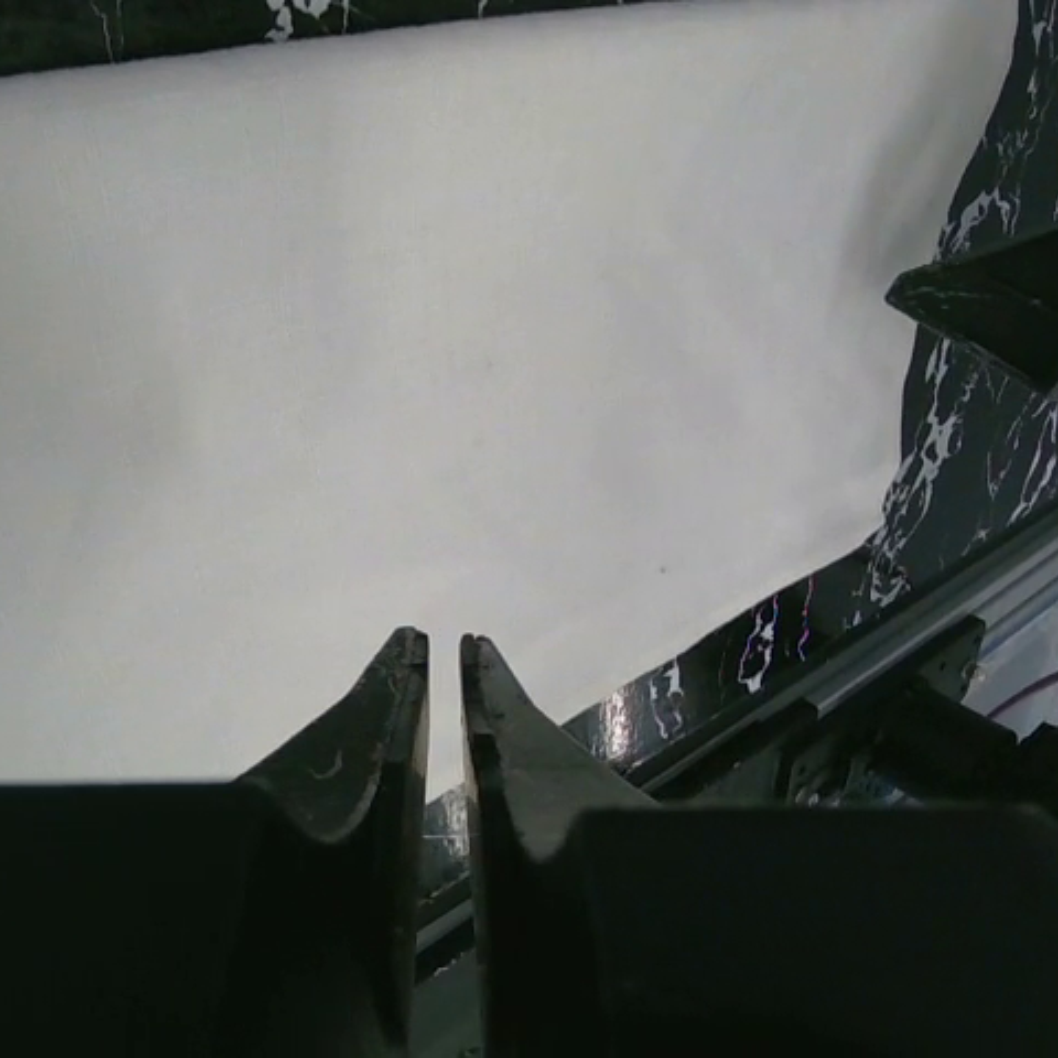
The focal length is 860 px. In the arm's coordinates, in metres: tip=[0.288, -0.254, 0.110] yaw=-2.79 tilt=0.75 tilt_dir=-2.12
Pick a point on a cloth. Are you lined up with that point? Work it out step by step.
Cloth: pixel (179, 375)
Spot straight below the gripper: (229, 483)
Gap right in the picture ≈ -0.010 m
Gap up in the picture ≈ 0.029 m
Picture right, in the arm's axes = (cos(yaw), sin(yaw)) = (cos(-2.79), sin(-2.79)) = (-0.939, -0.344)
Picture up, in the arm's axes = (-sin(yaw), cos(yaw)) = (0.344, -0.939)
Move = gap right · picture right + gap up · picture up = -0.010 · (-0.939, -0.344) + 0.029 · (0.344, -0.939) = (0.019, -0.024) m
Goal = tip + move = (0.288, -0.254) + (0.019, -0.024) = (0.307, -0.278) m
Length of the move = √(0.019² + (-0.024)²) = 0.031 m
Lined up (within 0.02 m)? 0.031 ≥ 0.02, so no
